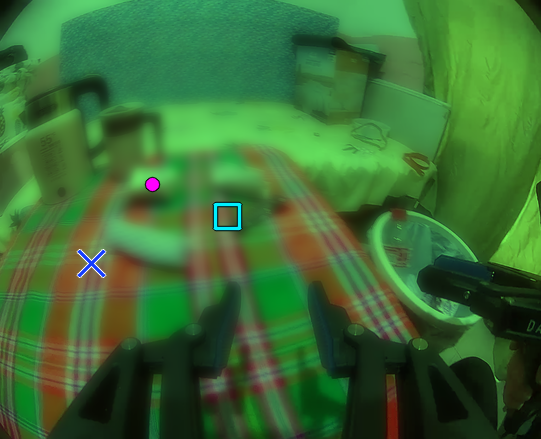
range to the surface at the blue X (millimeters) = 197
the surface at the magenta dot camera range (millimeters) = 274
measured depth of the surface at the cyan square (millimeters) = 294
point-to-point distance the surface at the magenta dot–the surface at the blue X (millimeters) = 135
